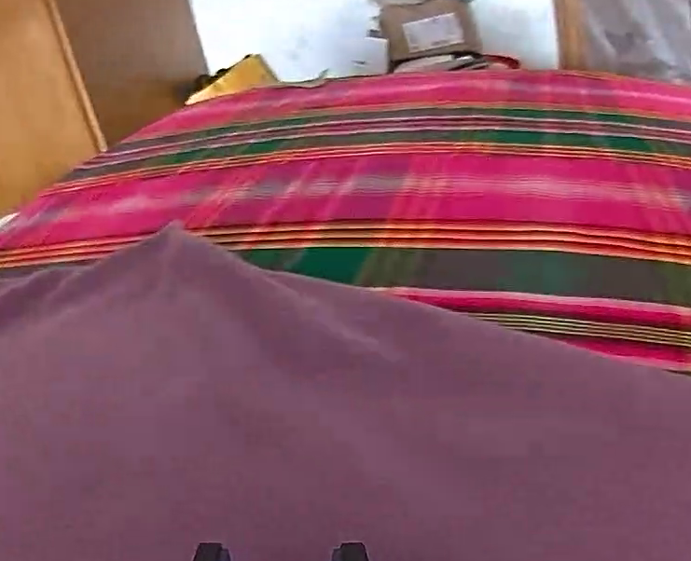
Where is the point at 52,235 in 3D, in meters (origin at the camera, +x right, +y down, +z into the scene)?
(-0.226, -0.044, 0.413)

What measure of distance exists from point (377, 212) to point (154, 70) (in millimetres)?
1235

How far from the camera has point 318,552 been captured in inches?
5.18

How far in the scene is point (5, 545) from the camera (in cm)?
14.3

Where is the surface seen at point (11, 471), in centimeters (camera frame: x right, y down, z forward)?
(-11.8, 6.3, 17.0)

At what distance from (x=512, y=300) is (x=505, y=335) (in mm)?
51

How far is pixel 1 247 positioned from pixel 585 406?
1.483ft

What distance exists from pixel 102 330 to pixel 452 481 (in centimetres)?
16.6

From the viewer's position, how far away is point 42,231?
1.405 feet

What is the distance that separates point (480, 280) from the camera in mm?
246

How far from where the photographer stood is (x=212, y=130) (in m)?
0.57

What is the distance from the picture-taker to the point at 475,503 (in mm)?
136

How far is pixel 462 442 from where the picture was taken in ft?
0.51

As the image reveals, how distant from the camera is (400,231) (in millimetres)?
297

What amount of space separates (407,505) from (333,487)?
0.069 feet

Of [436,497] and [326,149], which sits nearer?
[436,497]

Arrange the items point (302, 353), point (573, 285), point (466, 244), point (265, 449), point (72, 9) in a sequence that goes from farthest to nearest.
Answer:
point (72, 9) > point (466, 244) > point (573, 285) > point (302, 353) > point (265, 449)

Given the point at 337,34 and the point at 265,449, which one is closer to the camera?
the point at 265,449

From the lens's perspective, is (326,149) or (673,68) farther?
(673,68)

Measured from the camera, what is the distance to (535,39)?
1.32 meters

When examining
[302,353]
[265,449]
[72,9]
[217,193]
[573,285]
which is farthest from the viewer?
[72,9]

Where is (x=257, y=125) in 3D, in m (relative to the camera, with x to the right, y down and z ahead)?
(-0.082, -0.155, 0.551)

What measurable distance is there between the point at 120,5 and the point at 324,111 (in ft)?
3.15
